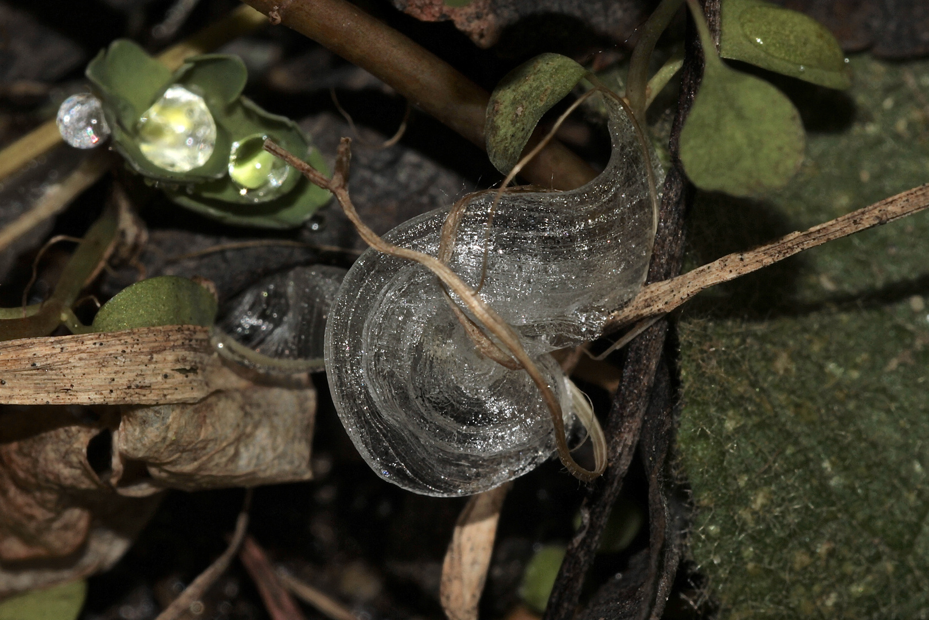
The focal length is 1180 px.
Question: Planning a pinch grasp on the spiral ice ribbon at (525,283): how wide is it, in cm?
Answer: 2.1

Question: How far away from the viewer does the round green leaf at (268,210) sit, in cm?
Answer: 10.8

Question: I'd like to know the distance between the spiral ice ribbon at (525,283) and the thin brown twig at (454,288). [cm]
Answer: 0.8

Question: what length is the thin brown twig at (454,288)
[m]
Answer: 0.035

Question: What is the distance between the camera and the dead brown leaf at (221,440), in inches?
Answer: 4.0

